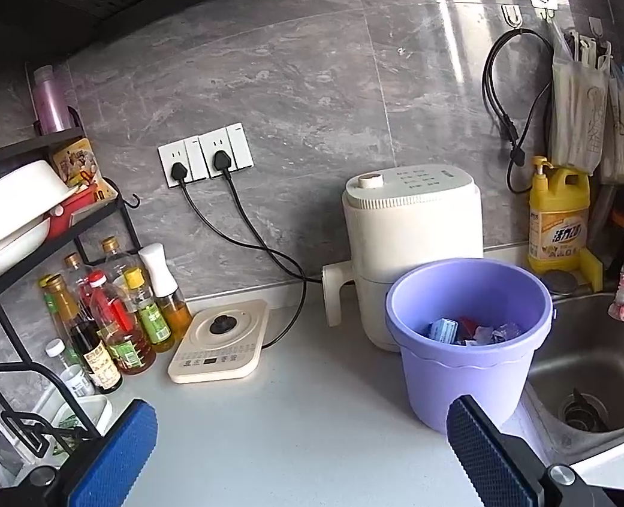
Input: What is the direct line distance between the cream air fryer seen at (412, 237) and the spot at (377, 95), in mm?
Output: Best guess: 303 millimeters.
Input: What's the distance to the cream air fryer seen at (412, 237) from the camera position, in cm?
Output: About 47.2 centimeters.
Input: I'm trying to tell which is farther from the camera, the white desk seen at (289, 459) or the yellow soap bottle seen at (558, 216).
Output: Looks like the yellow soap bottle.
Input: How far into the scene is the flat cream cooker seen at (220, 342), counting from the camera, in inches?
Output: Depth: 25.7 inches.
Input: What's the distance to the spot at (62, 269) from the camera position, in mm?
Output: Approximately 661 millimeters.
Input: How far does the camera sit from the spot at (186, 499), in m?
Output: Close to 0.373 meters.
